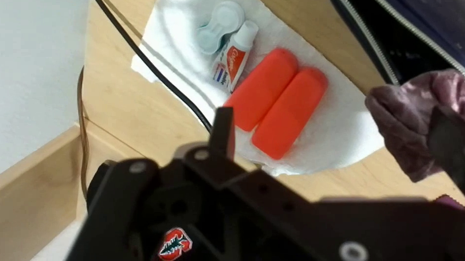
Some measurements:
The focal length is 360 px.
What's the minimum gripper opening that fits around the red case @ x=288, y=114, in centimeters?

Something like 3.9 cm.

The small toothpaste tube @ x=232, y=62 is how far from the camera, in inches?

Looks like 14.6 in.

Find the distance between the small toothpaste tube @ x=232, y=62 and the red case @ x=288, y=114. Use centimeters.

7.8 cm

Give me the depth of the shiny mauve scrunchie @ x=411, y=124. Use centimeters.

The depth is 17.8 cm.

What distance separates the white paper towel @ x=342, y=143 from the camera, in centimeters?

Roughly 37.4 cm from the viewpoint.

